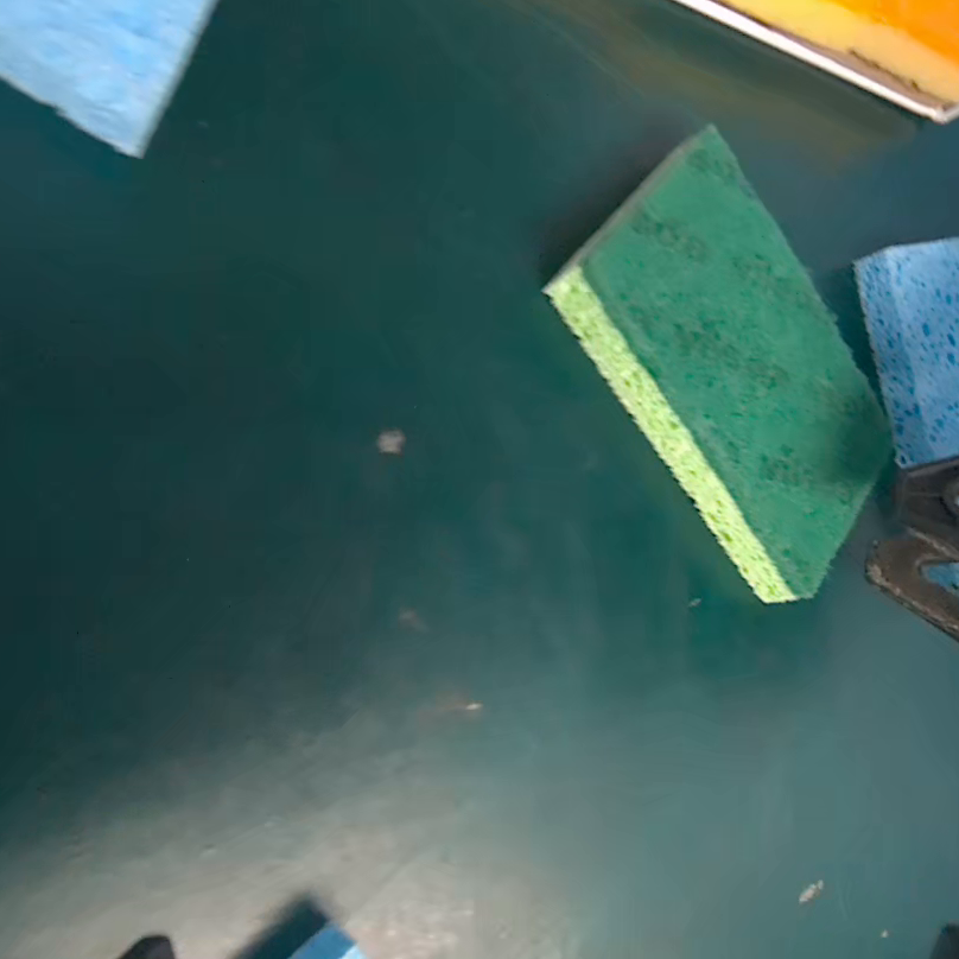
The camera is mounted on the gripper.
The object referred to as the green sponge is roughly 116 mm long.
